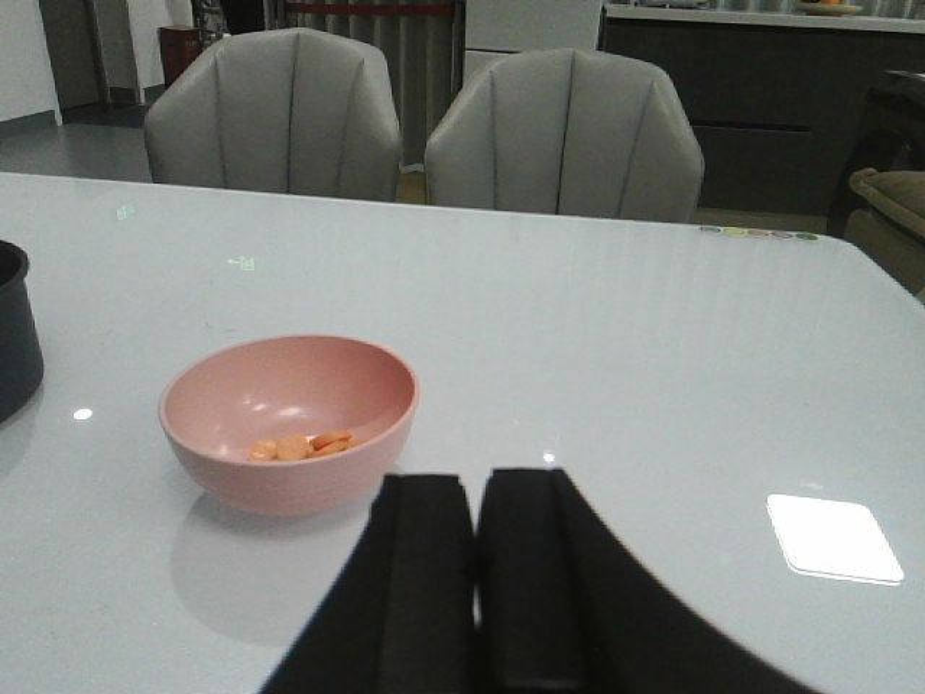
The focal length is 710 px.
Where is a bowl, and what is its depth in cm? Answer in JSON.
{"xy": [294, 383], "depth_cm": 44.0}
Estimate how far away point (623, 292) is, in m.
0.678
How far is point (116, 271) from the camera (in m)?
0.673
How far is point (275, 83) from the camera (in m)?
1.392
